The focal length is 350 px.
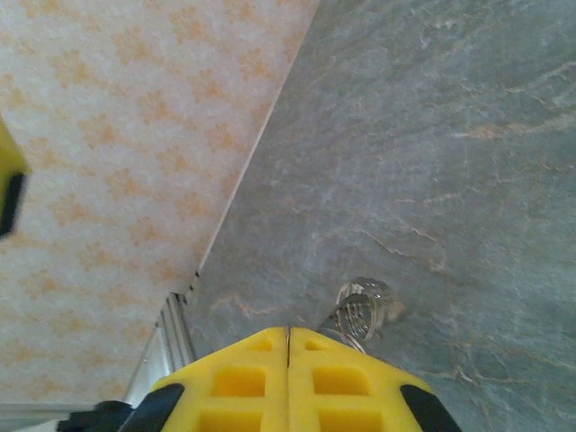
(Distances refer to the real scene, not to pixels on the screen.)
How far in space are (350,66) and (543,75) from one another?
0.23 meters

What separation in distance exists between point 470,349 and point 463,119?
165 millimetres

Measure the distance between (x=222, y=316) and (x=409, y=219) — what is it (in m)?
0.32

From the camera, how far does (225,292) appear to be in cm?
50.5

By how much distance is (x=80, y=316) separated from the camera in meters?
0.65

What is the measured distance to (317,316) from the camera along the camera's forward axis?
1.089 feet

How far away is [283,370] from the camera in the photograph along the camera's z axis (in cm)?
6.9

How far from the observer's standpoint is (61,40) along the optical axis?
0.50m

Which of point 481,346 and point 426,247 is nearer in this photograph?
point 481,346

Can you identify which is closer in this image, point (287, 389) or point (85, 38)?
point (287, 389)

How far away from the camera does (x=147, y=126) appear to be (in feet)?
1.93

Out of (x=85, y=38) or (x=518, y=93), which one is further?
(x=85, y=38)

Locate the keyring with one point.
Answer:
[362,309]

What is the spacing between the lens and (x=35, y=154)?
534 mm

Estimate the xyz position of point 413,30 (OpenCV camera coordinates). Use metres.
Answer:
(0.120, -0.181, 0.344)

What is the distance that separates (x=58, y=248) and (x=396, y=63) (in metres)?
0.59

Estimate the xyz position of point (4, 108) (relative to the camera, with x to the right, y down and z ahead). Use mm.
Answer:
(-413, -150, 500)

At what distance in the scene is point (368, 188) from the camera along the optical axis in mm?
328
